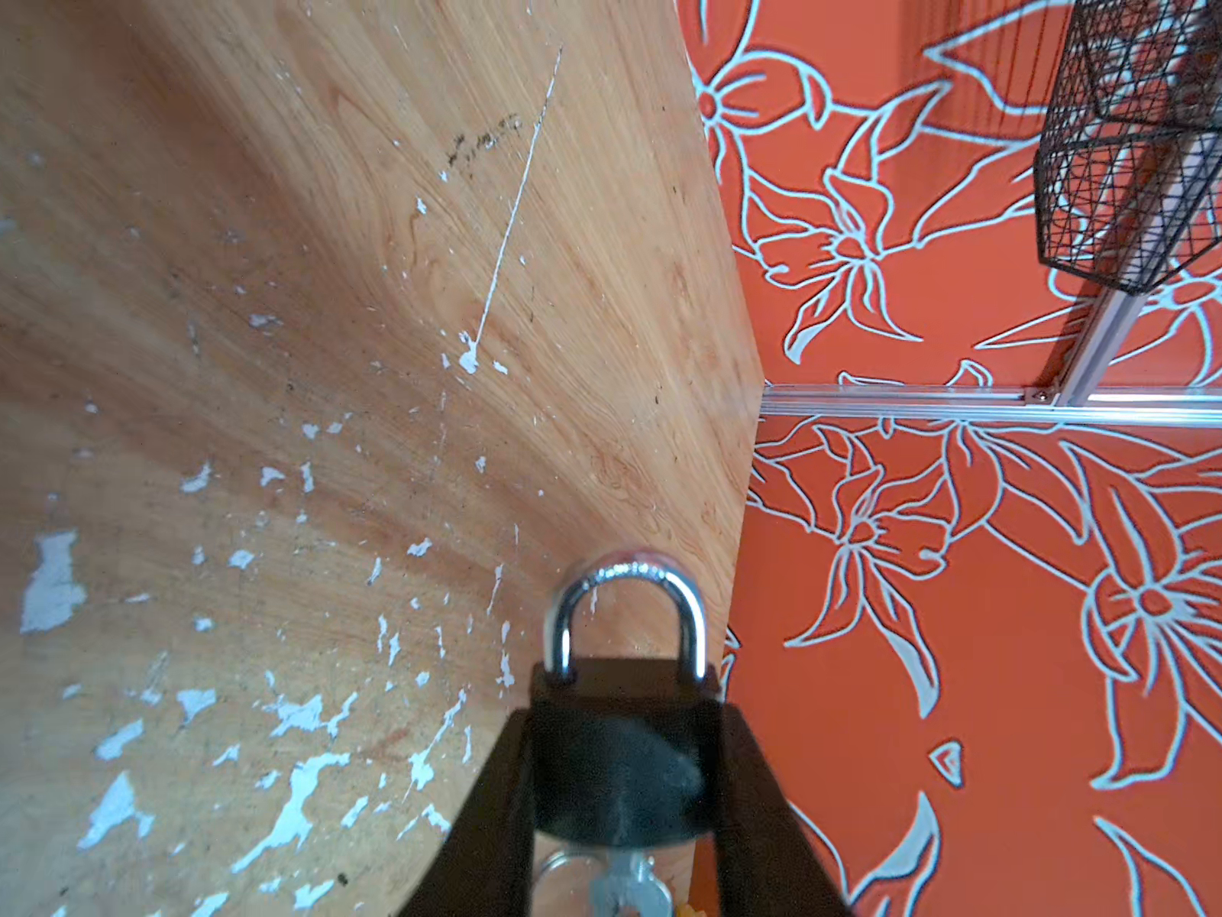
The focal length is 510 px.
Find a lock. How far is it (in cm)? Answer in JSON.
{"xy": [624, 717], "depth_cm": 8.1}
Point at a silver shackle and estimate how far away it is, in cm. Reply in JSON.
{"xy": [629, 565], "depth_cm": 8.2}
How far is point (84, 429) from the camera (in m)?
0.12
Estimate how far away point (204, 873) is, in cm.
14.0
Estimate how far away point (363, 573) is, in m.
0.18
